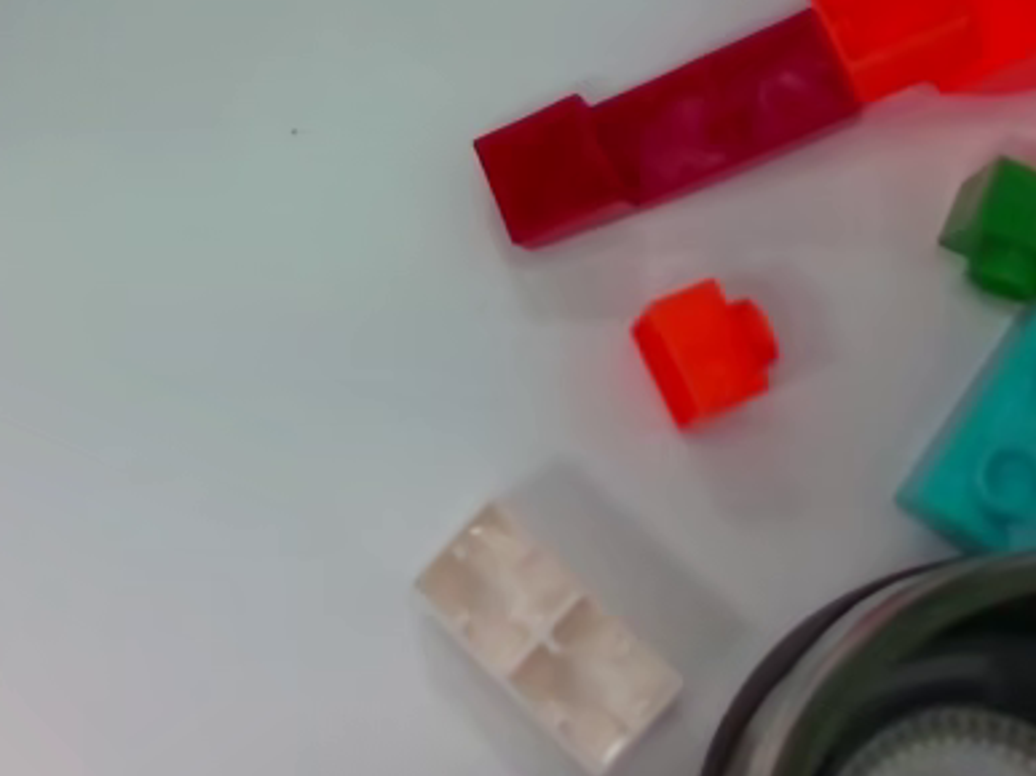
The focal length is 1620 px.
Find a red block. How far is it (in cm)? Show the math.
Pixel: (710, 346)
Endpoints: (681, 289), (735, 406)
Span in the image = √((735 - 681)² + (406 - 289)²) = 129 px
True span ≈ 1.6 cm
Depth = focal length × true span / span in the image = 1620 × 1.6 / 129 = 20.1 cm
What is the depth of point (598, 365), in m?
0.217
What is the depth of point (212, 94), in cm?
23.0
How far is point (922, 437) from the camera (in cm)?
21.3
